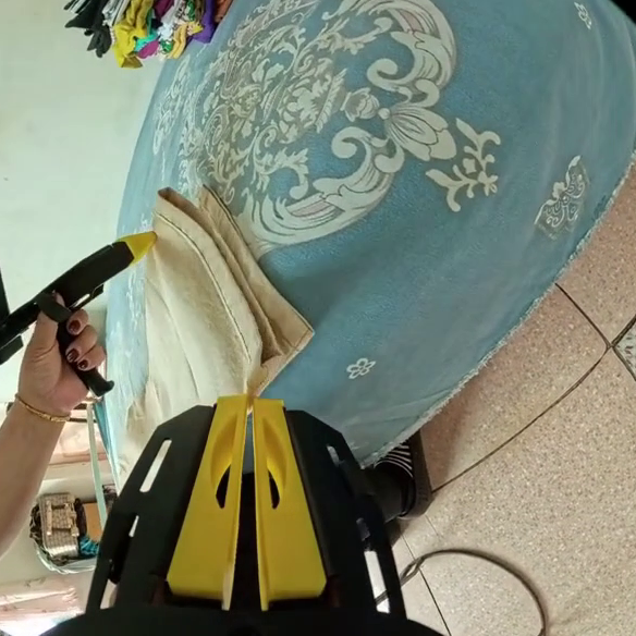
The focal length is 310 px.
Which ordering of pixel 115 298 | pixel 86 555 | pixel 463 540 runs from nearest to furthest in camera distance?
pixel 463 540, pixel 115 298, pixel 86 555

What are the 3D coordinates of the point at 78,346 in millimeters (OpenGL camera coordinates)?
(-223, -14, -233)

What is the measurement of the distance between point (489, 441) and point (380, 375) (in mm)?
457

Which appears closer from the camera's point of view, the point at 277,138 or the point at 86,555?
the point at 277,138

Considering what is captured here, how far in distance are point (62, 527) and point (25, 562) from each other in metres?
0.993

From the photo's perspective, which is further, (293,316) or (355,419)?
(355,419)

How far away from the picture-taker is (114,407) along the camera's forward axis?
0.897 m

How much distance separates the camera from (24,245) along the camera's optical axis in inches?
29.11

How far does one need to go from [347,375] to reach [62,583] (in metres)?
3.406

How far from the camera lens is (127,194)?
801mm

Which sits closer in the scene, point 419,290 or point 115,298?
point 419,290

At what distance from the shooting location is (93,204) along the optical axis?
0.825m

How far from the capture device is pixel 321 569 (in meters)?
0.052

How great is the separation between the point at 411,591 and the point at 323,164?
886mm

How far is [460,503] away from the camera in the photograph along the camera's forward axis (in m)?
0.560

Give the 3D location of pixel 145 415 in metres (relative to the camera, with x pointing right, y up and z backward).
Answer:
(-0.309, -0.165, -0.472)

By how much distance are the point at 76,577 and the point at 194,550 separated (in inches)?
132.53

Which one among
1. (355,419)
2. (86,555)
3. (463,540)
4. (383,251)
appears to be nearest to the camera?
(383,251)

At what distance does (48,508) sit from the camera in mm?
1404

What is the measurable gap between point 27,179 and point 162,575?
44.54 inches

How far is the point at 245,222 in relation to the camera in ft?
0.790

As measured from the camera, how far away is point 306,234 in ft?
0.627

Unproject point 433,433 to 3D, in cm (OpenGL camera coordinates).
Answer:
(26.7, -23.7, -63.7)
